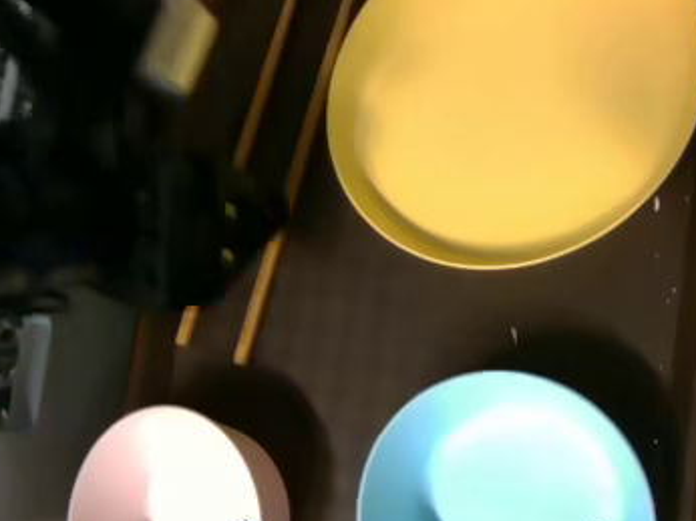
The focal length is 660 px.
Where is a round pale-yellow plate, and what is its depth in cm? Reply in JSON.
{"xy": [519, 87], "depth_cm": 32.7}
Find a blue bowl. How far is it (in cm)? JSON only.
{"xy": [501, 467], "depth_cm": 30.7}
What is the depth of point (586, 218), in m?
0.306
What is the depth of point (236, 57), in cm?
39.7
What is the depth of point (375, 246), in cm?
34.9
